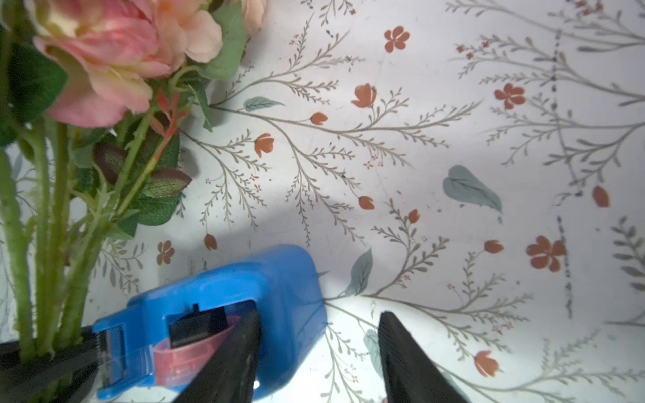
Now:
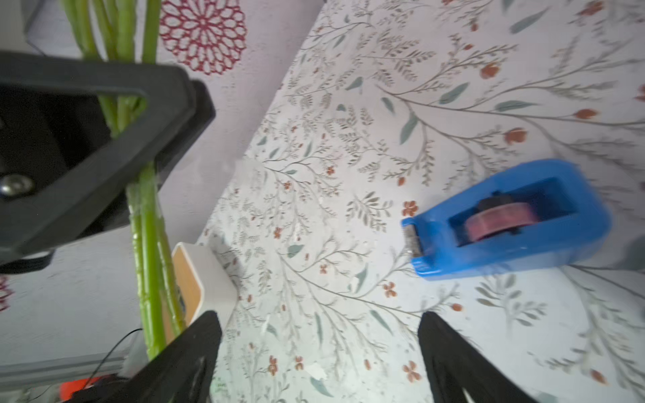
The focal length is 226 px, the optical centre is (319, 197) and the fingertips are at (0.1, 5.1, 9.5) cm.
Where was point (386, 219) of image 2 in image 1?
[138, 273]
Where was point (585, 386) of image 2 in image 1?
out of view
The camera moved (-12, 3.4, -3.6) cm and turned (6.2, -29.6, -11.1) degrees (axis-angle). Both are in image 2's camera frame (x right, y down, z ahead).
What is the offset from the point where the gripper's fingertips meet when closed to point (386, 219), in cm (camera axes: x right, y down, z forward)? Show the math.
Match in image 1: (138, 273)
Lens distortion: small
Without the rotation = (138, 273) rotated by (-6.2, 29.6, 11.1) degrees = (269, 261)
Disparity in x = 269 - 386 = -117 px
Pixels from centre = 269 - 319 = -50 px
Depth = (focal length · move right - pixels from centre · move ahead) / disparity = (226 · (-12) - (-50) · (-3.6)) / (-117) = (-2712 - 180) / (-117) = -2892 / (-117) = 24.7 cm
Right of the camera = (x - centre x) · depth / focal length = (386 - 319) · 24.7 / 226 = 7.3 cm
Down from the camera = (y - centre y) · depth / focal length = (219 - 197) · 24.7 / 226 = 2.4 cm
Offset = (right, down, depth) - fingertips = (7.3, 2.4, 24.7) - (0.1, 5.1, 9.5) = (7.2, -2.7, 15.2) cm
Is that point where the fingertips would close? no
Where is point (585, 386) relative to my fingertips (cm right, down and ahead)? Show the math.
Match in image 1: out of view, so can't triangulate
Estimated depth ≈ 13.6 cm
Right of the camera ≈ 16.0 cm
Down from the camera ≈ 10.7 cm
Offset = (right, down, depth) - fingertips = (16.0, 10.7, 13.6) - (0.1, 5.1, 9.5) = (15.9, 5.6, 4.1) cm
Is that point where the fingertips would close? no
